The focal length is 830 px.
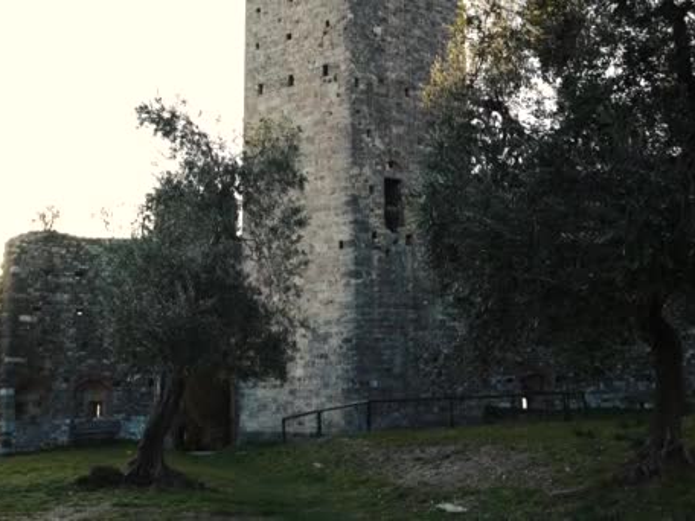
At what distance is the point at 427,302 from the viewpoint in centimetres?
2061

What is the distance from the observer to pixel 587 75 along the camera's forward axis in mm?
9959

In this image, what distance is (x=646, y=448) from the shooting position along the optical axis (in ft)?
33.5

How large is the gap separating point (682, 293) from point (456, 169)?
10.5 ft

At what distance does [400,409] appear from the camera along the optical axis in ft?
64.7

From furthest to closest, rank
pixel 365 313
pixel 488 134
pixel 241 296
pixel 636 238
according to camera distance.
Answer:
pixel 365 313
pixel 241 296
pixel 488 134
pixel 636 238

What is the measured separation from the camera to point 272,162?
15.0 meters

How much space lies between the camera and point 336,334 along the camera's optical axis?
774 inches

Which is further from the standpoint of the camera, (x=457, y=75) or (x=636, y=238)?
(x=457, y=75)

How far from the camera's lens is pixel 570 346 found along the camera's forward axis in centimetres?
1136

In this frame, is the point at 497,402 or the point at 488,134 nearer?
the point at 488,134

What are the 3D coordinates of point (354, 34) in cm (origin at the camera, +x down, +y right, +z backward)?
(-561, 17, -2048)

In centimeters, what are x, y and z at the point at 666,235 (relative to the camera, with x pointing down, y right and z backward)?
(-26, 325, -829)

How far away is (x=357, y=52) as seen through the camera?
2049cm

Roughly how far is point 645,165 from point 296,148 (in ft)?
27.5

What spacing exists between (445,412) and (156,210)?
942 cm

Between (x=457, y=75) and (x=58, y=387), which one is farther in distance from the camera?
(x=58, y=387)

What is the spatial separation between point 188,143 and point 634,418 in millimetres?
10593

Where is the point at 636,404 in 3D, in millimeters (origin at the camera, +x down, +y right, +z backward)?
(3718, 7453, -21027)

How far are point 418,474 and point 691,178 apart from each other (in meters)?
7.06

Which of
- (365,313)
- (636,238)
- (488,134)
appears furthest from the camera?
(365,313)

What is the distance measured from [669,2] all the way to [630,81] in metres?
1.07

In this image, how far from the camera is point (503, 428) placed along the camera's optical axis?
1605cm
